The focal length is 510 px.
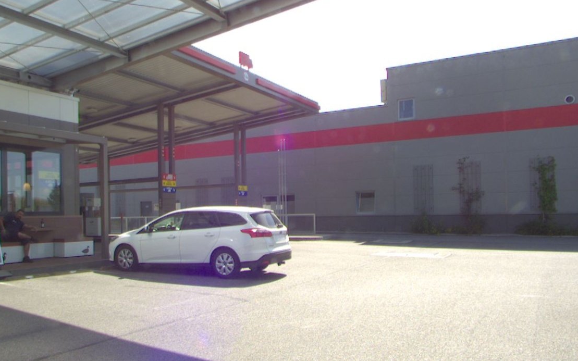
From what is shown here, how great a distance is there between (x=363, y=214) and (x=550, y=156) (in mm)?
9783

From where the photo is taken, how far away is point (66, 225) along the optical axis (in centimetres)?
1373

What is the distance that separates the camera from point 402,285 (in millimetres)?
10245

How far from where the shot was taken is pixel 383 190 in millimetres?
30036

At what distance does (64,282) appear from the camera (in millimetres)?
9577

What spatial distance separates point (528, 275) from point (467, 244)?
997 cm

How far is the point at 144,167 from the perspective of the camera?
125 feet

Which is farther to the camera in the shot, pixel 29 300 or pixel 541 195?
pixel 541 195

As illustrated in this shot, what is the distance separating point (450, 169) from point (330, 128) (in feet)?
23.9

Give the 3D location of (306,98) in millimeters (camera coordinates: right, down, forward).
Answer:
(759, -3734, 24846)

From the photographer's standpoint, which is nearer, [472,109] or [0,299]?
[0,299]

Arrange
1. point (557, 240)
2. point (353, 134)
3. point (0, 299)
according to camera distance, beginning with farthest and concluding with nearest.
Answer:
point (353, 134) > point (557, 240) > point (0, 299)

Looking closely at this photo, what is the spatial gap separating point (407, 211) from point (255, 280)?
20270 mm

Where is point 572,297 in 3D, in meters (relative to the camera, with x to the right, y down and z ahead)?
(4.89, 1.96, 9.34)

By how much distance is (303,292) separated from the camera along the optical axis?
9.14 meters

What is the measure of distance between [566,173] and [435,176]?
6028mm

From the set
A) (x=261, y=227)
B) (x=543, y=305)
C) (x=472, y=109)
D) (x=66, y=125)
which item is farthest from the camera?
(x=472, y=109)

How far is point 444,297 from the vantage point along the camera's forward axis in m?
9.04

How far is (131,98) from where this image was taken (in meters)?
21.3

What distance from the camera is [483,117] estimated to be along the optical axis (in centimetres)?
2796

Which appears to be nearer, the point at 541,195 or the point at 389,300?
the point at 389,300

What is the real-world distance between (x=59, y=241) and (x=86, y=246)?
0.78 meters

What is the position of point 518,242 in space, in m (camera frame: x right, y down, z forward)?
(9.72, 2.58, 22.80)
